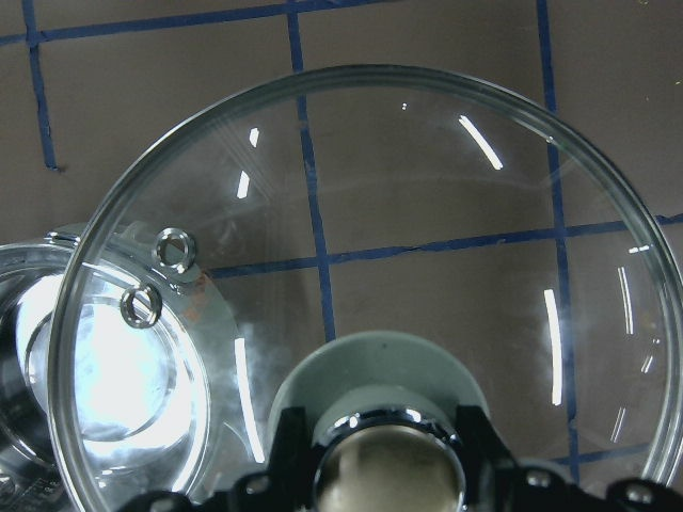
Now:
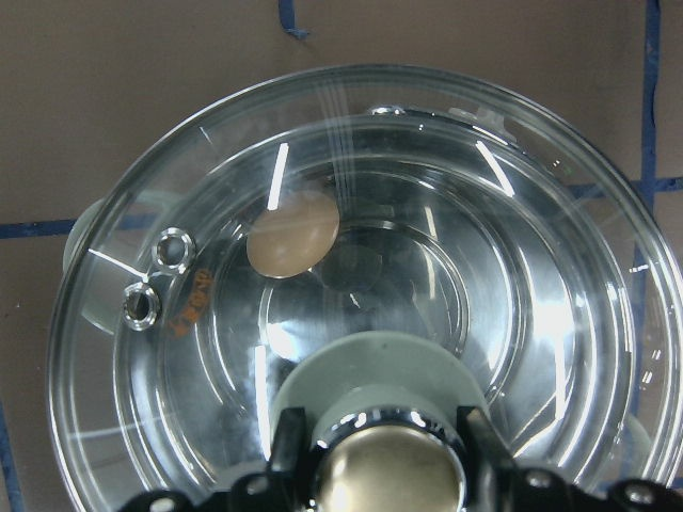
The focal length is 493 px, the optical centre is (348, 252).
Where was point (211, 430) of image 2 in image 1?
out of view
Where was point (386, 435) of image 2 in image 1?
moved
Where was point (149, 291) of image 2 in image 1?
out of view
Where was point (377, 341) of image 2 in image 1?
moved
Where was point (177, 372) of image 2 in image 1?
out of view
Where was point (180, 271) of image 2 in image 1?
out of view
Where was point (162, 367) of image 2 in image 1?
out of view
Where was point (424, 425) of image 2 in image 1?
moved
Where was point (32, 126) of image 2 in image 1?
out of view
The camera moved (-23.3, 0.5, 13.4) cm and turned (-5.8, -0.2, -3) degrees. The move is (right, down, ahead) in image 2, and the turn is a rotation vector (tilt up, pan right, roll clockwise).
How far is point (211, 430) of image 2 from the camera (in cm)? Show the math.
Match in image 1: out of view, so can't triangulate
Estimated depth ≈ 25.0 cm
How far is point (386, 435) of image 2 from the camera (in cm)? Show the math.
Match in image 1: it moved, so can't triangulate
Estimated depth ≈ 12.9 cm
